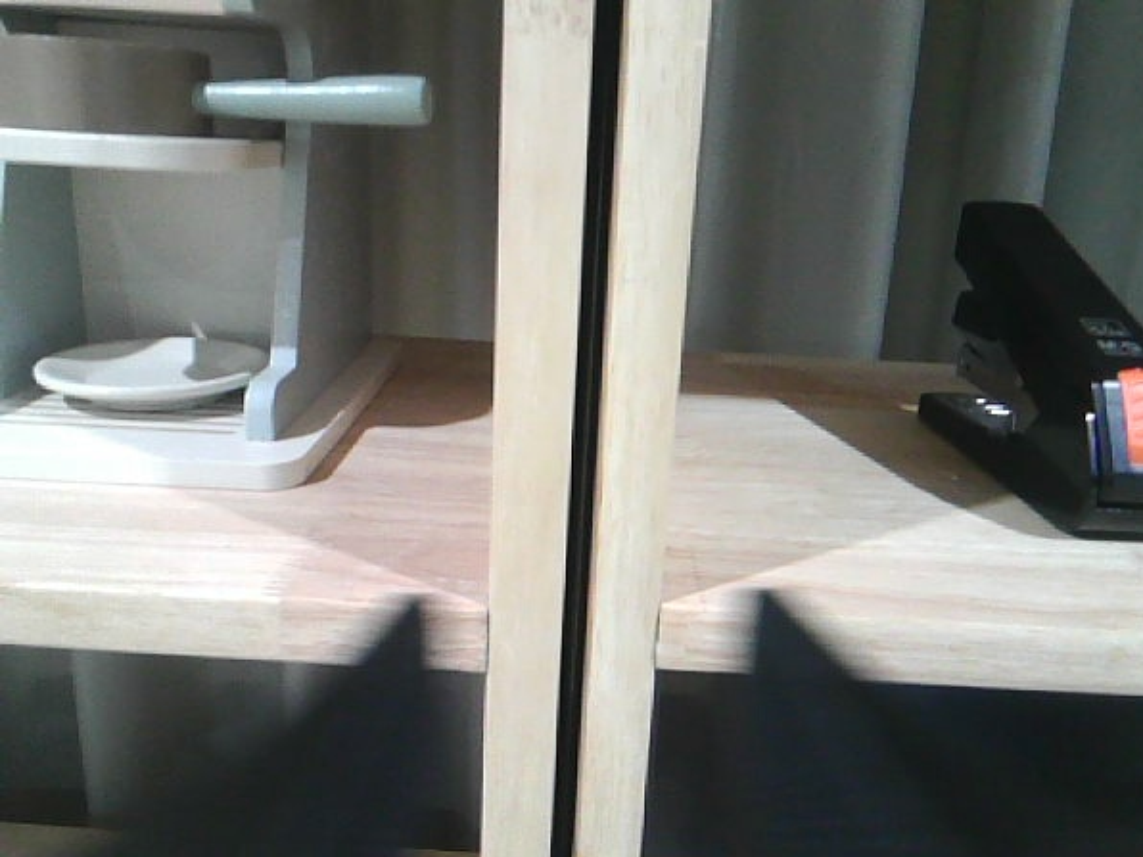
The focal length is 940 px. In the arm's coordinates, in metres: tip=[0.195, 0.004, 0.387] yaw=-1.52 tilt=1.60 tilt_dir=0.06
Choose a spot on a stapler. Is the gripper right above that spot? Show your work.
Stapler: pixel (1084, 422)
Going straight down, the gripper lands: below the picture
Error right in the picture ~ 0.164 m
Error up in the picture ~ 0.184 m
Picture right, in the arm's axes = (cos(yaw), sin(yaw)) = (cos(-1.52), sin(-1.52)) = (0.051, -0.999)
Picture up, in the arm's axes = (-sin(yaw), cos(yaw)) = (0.999, 0.051)
Move = error right * picture right + error up * picture up = 0.164 * (0.051, -0.999) + 0.184 * (0.999, 0.051) = (0.192, -0.154) m
New position = tip + move = (0.195, 0.004) + (0.192, -0.154) = (0.387, -0.150) m
Length of the move = sqrt(0.192**2 + (-0.154)**2) = 0.246 m
Lined up (within 0.02 m)? 0.246 >= 0.02, so no
